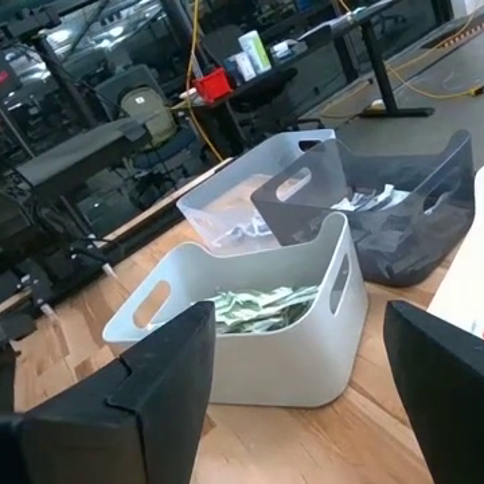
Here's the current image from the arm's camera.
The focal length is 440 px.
If this photo were flipped top-to-bottom, on which side of centre would the dark bin at x=408, y=234 be: left or right? -> Right.
In a right-to-left scan of the image, is the dark bin at x=408, y=234 met before or after the midpoint? -> Before.
